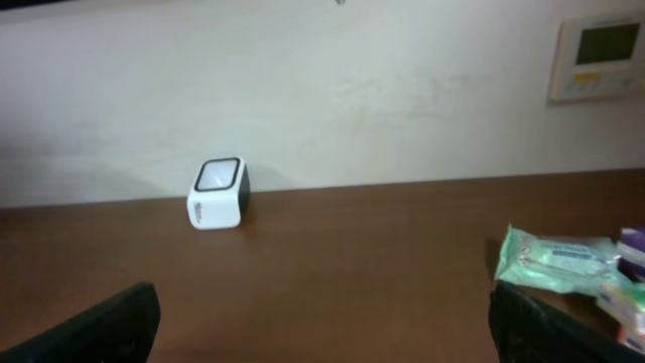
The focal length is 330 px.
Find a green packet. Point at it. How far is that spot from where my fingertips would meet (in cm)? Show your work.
Where the fingertips would meet: pixel (318, 300), depth ≈ 9.5 cm
Green packet: pixel (562, 265), depth ≈ 34.8 cm
Forward = object depth - fingertip depth = 34.8 - 9.5 = 25.3 cm
Right of the fingertips ≈ 26.2 cm
Down from the fingertips ≈ 5.7 cm
Total distance = √(forward² + right² + down²) = √(25.3² + 26.2² + 5.7²) = 36.9 cm
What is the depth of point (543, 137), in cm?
58.2
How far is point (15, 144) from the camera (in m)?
0.697
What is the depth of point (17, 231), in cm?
64.6
